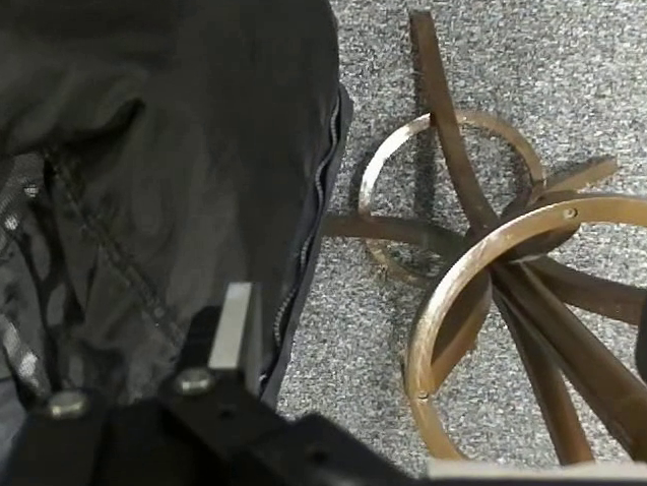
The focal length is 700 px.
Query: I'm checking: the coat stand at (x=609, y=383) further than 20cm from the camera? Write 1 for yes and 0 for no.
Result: 1
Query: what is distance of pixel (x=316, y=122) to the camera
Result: 41.2cm
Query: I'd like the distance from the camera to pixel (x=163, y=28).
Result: 31.5cm
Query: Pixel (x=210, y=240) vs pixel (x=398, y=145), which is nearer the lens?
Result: Pixel (x=210, y=240)
